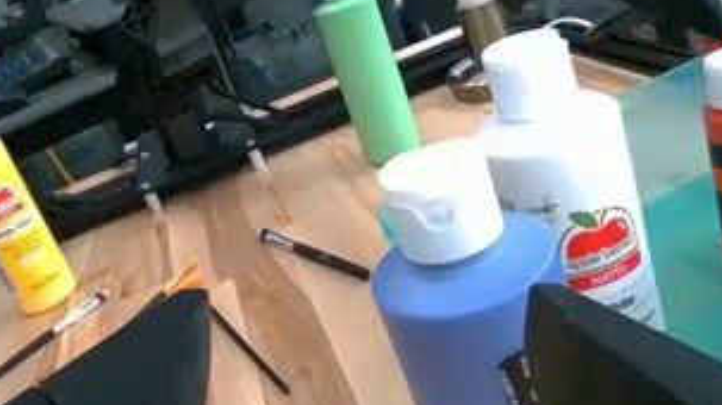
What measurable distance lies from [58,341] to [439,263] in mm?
430

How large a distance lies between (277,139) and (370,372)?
40.0cm

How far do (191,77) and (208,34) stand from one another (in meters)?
0.044

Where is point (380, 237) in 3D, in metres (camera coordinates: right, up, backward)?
(0.012, -0.023, -0.531)

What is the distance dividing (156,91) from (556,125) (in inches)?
21.05

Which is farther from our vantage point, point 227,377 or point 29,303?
point 29,303

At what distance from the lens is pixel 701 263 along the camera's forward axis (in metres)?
0.398

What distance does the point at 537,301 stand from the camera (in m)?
0.104

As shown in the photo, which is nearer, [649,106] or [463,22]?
[649,106]

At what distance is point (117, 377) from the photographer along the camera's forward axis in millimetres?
75

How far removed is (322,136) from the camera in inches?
29.58

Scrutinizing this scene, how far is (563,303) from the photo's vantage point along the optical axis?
0.325ft

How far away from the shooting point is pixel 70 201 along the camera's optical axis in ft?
2.511

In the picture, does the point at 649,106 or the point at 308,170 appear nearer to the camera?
the point at 649,106

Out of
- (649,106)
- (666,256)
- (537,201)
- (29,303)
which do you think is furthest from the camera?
(29,303)

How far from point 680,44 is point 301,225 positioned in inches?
13.73

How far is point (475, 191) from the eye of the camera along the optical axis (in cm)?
19.2

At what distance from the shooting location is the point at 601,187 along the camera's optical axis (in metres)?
0.253

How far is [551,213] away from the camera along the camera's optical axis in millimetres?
255

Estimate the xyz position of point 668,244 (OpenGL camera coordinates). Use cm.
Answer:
(16.2, -2.2, -42.2)

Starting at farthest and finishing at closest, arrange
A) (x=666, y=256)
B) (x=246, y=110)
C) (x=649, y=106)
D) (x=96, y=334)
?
(x=246, y=110), (x=96, y=334), (x=649, y=106), (x=666, y=256)

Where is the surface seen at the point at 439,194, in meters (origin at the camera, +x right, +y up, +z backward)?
(0.018, 0.002, -0.188)

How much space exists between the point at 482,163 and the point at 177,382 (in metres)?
0.128
